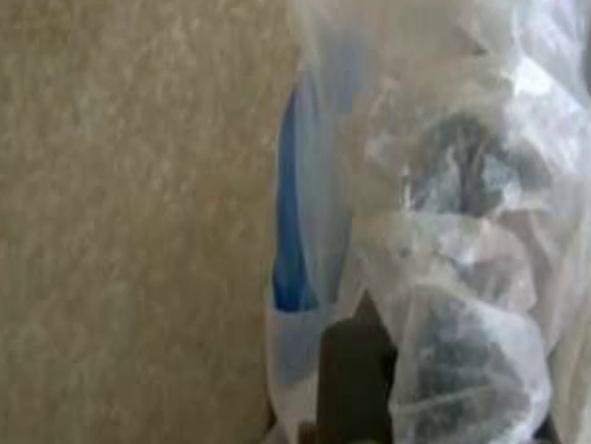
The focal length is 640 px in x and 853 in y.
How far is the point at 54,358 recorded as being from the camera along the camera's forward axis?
0.359 meters

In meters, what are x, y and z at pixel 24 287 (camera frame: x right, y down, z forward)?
(-0.150, 0.028, 0.365)

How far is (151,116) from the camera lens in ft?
1.317

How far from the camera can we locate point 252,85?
418mm

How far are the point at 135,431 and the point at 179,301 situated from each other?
6.1 centimetres

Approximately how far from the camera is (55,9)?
406mm

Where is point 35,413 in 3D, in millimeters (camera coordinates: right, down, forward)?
(-140, 78, 350)

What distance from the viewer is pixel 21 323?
1.183 feet

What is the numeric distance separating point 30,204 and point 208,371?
122 mm

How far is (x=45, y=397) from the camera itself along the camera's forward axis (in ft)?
1.158

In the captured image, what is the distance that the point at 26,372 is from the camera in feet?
1.163

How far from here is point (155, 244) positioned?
38.3 centimetres

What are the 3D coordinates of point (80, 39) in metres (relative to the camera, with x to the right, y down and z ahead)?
(-0.128, -0.081, 0.404)

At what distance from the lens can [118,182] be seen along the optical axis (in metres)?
0.388

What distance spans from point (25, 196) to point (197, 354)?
0.385 feet
